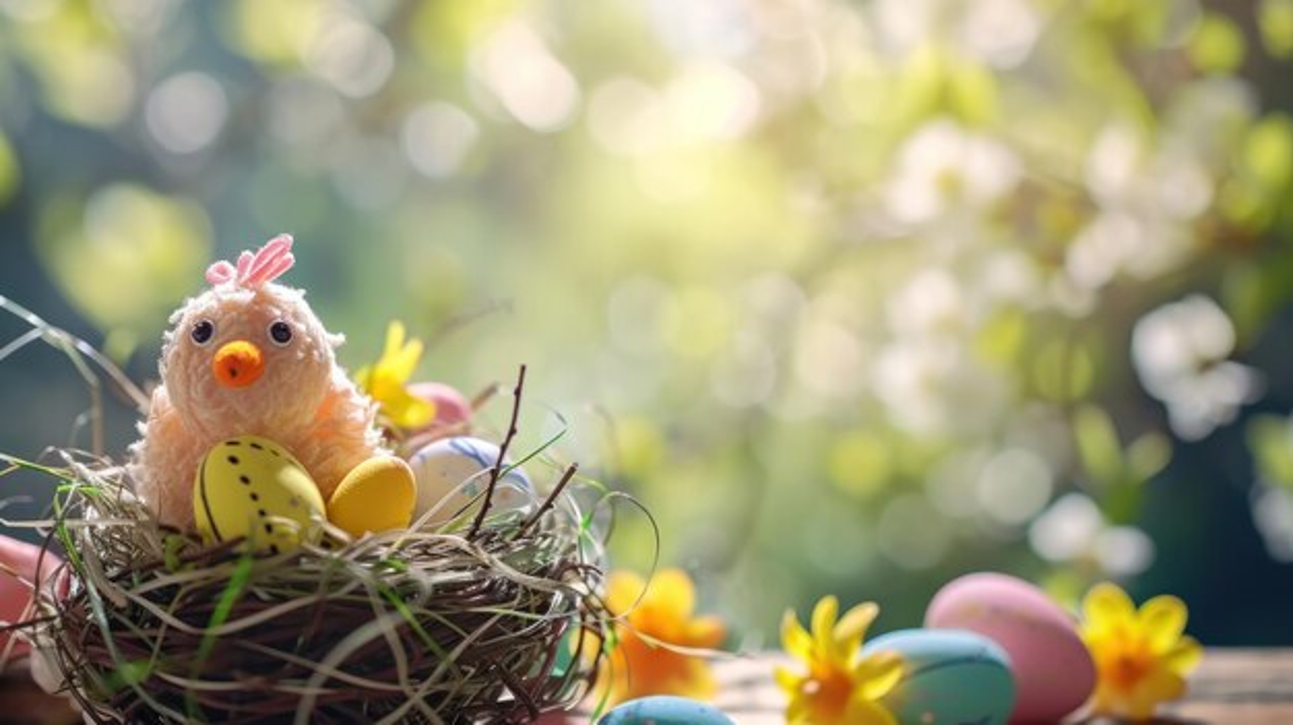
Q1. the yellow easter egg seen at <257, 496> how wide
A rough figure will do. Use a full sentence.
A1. From the image, the width of the yellow easter egg seen at <257, 496> is estimated at 0.04 metres.

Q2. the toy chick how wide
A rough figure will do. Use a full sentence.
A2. From the image, the width of the toy chick is estimated at 0.08 metres.

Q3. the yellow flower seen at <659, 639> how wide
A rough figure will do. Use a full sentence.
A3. From the image, the width of the yellow flower seen at <659, 639> is estimated at 0.05 metres.

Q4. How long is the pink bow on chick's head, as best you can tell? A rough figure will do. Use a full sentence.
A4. Based on the photo, the length of the pink bow on chick's head is estimated at 0.03 metres.

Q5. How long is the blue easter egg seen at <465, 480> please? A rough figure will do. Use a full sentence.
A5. Judging from the image, the blue easter egg seen at <465, 480> is about 0.04 metres long.

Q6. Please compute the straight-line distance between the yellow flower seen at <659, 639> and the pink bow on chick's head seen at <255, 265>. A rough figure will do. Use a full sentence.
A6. The distance of the yellow flower seen at <659, 639> from the pink bow on chick's head seen at <255, 265> is about 0.32 metres.

